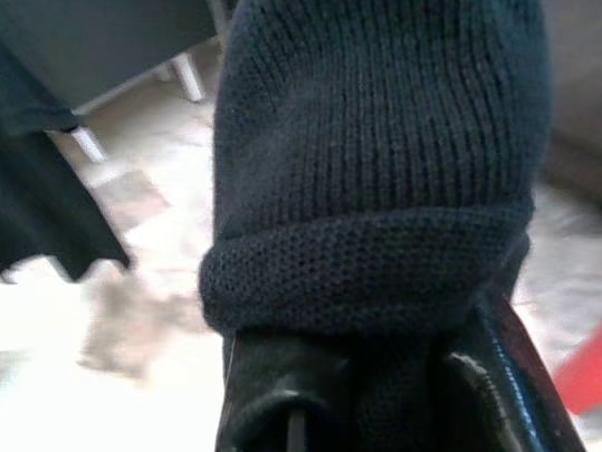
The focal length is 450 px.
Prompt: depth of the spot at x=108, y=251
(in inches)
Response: 34.3 in

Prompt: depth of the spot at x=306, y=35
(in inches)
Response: 2.6 in

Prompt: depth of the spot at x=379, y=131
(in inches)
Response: 2.3 in

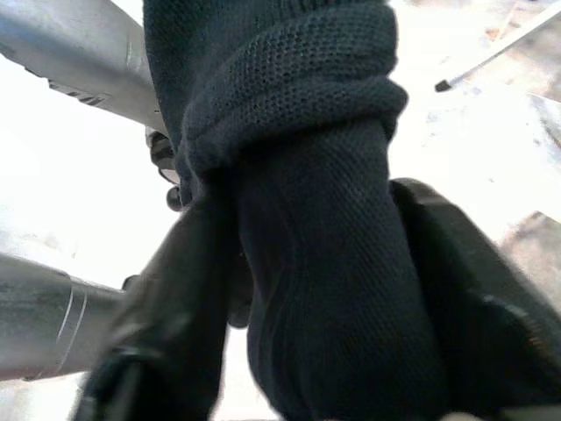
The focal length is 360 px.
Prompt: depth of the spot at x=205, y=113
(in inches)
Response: 2.9 in

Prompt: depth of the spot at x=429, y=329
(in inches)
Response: 2.5 in

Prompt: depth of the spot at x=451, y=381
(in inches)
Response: 2.4 in

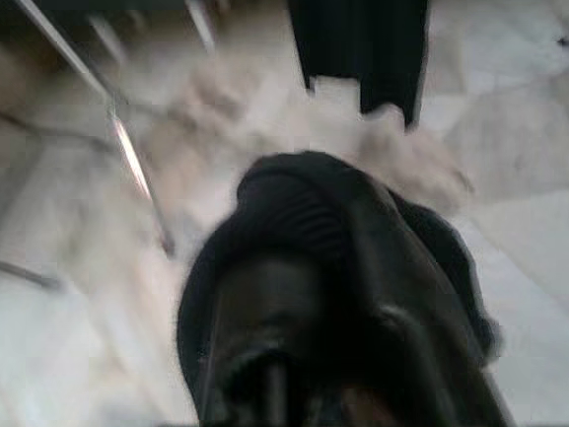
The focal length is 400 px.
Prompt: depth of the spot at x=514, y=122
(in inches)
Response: 36.3 in

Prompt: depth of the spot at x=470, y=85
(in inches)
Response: 39.5 in

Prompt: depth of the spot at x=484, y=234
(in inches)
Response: 32.5 in

